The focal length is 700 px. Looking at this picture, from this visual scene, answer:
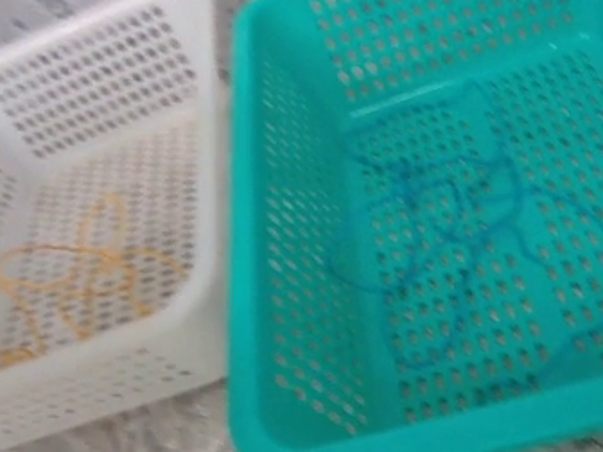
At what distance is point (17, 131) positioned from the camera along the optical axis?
2.011 ft

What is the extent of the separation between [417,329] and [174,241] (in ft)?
0.662

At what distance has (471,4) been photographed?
47.0 cm

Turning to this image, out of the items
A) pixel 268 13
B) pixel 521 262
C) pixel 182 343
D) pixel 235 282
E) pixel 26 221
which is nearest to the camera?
pixel 235 282

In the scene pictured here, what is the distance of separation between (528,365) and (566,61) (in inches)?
9.13

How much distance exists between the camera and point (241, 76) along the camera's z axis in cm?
41.9

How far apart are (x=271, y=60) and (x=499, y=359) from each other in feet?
0.786

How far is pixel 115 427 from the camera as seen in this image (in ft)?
1.388

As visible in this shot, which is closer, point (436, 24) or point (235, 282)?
point (235, 282)

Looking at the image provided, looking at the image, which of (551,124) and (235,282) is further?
(551,124)

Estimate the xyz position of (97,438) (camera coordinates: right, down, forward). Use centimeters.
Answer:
(-12.2, 12.7, 42.2)

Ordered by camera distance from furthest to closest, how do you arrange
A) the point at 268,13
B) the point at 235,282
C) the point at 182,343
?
the point at 268,13, the point at 182,343, the point at 235,282

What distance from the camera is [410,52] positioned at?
0.492m

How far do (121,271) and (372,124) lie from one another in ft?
0.680

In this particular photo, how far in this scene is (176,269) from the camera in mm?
481

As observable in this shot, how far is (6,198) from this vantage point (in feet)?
1.941

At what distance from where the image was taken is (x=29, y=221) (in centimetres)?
58.8

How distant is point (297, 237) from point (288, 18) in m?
0.183

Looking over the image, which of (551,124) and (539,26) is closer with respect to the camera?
(551,124)

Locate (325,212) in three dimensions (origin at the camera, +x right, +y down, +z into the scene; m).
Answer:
(0.015, -0.008, 0.419)

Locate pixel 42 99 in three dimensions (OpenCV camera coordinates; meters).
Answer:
(-0.217, -0.106, 0.599)

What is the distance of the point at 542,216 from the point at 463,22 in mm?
159

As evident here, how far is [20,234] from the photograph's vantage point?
578 millimetres
